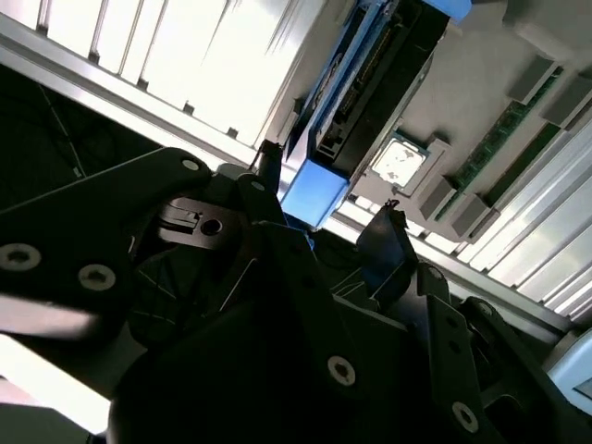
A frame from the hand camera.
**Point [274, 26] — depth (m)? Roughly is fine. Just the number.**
0.26

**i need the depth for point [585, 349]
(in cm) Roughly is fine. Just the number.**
36

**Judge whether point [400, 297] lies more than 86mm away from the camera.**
yes

